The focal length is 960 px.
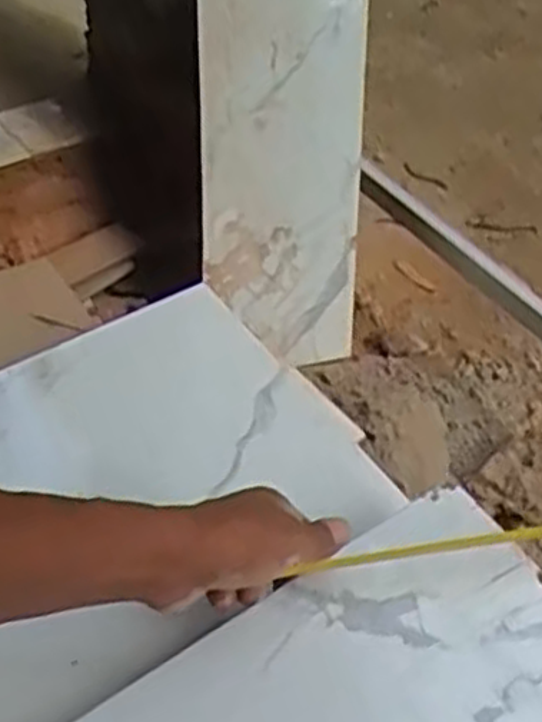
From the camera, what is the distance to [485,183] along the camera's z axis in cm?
129.5

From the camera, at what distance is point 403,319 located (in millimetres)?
1056

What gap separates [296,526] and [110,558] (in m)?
0.116

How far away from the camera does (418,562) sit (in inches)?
22.34

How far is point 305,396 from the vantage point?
74.7 centimetres

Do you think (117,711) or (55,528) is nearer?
(55,528)

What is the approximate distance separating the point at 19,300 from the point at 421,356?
1.323ft

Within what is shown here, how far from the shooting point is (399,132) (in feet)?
4.517

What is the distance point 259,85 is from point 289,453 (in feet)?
1.025

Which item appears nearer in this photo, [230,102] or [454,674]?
[454,674]

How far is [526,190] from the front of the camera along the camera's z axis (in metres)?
1.290

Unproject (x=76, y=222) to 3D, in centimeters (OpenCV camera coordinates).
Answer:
(-18.9, -13.5, 95.5)

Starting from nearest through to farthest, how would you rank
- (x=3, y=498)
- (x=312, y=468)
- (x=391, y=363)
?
1. (x=3, y=498)
2. (x=312, y=468)
3. (x=391, y=363)

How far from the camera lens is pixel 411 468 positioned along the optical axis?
2.629 feet

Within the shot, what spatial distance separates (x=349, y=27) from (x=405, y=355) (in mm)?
322

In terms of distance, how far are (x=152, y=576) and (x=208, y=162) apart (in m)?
0.441

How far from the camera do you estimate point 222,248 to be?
84.7 cm

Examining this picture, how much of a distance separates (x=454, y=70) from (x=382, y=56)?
0.415 ft

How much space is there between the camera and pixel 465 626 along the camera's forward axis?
0.546 meters

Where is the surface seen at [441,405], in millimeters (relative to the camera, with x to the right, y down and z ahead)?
(158, 41, 884)

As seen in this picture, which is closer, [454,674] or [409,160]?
[454,674]

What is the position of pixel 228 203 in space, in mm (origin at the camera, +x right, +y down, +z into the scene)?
(-36, -135, 832)

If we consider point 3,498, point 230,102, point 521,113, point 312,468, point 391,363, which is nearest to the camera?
point 3,498
